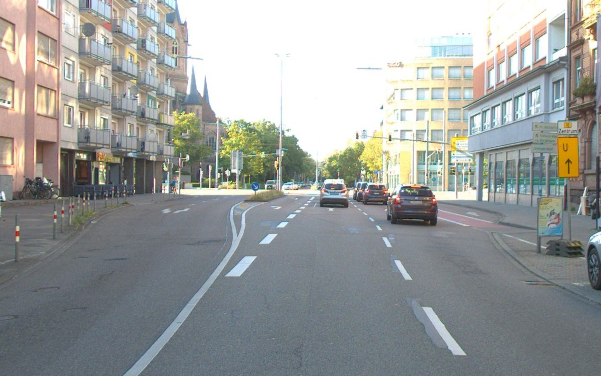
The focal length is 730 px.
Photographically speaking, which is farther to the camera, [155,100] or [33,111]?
[155,100]

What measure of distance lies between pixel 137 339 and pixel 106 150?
162ft

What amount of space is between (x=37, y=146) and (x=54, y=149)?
105cm

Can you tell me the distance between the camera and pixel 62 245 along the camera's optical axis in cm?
1871

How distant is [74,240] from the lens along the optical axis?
20437 millimetres

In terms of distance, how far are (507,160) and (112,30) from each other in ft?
103

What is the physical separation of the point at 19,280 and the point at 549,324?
8812 mm

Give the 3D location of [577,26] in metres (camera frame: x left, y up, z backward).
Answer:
(-14.89, 8.26, -38.50)

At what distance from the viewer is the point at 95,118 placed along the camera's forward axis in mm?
52891

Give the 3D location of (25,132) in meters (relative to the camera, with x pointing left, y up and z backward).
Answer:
(15.06, 2.88, -40.91)

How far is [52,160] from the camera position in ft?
147

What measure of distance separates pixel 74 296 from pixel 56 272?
314cm

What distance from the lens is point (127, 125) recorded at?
2406 inches

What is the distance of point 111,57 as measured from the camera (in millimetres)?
52560

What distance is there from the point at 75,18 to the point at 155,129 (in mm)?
23226

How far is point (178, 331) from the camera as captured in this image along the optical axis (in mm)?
7833

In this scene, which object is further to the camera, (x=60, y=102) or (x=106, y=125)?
(x=106, y=125)

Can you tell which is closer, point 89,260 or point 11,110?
point 89,260

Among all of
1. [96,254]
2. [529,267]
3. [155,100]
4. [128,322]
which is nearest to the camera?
[128,322]

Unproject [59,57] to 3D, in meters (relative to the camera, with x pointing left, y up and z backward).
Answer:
(14.48, 7.50, -44.74)

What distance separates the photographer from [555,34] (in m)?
43.2

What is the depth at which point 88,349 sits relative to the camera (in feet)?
23.6

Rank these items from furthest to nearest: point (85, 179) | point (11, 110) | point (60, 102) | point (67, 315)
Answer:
point (85, 179) > point (60, 102) > point (11, 110) > point (67, 315)
